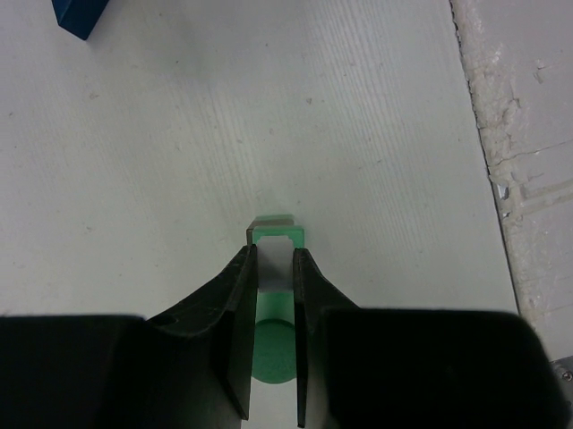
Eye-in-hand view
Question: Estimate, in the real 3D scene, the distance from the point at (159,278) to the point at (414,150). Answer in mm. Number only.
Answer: 219

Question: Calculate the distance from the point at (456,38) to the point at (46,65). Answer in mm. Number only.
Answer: 299

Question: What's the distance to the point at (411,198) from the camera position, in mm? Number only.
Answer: 264

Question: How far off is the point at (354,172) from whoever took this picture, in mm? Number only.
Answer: 261

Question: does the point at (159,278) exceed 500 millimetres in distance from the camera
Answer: No.

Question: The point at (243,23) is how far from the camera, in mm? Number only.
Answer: 248

